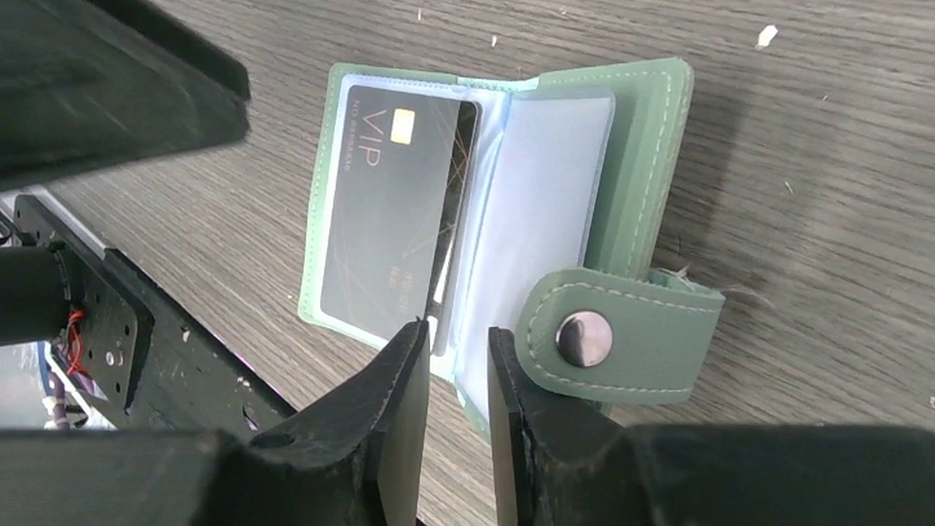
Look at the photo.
<question>Figure out the length of the dark credit card seen at (398, 140). In cm, please.</question>
<answer>8.4</answer>
<question>The dark credit card seen at (398, 140) and the card holder seen at (576, 136): which one is nearer to the camera?</question>
<answer>card holder</answer>
<question>Q: distance between the card holder seen at (576, 136) and the dark credit card seen at (398, 140), in cm?</question>
<answer>8.2</answer>
